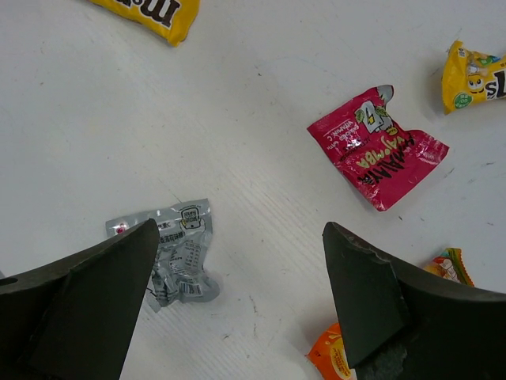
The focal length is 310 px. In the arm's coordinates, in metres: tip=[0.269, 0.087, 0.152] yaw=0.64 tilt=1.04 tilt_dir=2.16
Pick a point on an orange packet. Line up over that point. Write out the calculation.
Orange packet: pixel (327, 355)
Spot straight below the gripper: (234, 235)
Gap right in the image ≈ 0.075 m
Gap up in the image ≈ -0.096 m
Image right, in the arm's axes = (cos(yaw), sin(yaw)) = (cos(0.64), sin(0.64)) = (0.802, 0.597)
Image up, in the arm's axes = (-sin(yaw), cos(yaw)) = (-0.597, 0.802)
Move = gap right * image right + gap up * image up = 0.075 * (0.802, 0.597) + (-0.096) * (-0.597, 0.802) = (0.117, -0.032) m
New position = tip + move = (0.269, 0.087) + (0.117, -0.032) = (0.386, 0.055) m
Length of the move = sqrt(0.117^2 + (-0.032)^2) = 0.121 m
Lined up before moving (within 0.02 m)? 0.121 >= 0.02, so no
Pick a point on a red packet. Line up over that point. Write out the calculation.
Red packet: pixel (383, 158)
Spot straight below the gripper: (234, 235)
Gap right in the image ≈ 0.138 m
Gap up in the image ≈ 0.072 m
Image right, in the arm's axes = (cos(yaw), sin(yaw)) = (cos(0.64), sin(0.64)) = (0.802, 0.597)
Image up, in the arm's axes = (-sin(yaw), cos(yaw)) = (-0.597, 0.802)
Move = gap right * image right + gap up * image up = 0.138 * (0.802, 0.597) + 0.072 * (-0.597, 0.802) = (0.068, 0.140) m
New position = tip + move = (0.269, 0.087) + (0.068, 0.140) = (0.337, 0.227) m
Length of the move = sqrt(0.068^2 + 0.140^2) = 0.156 m
Lined up before moving (within 0.02 m)? 0.156 >= 0.02, so no
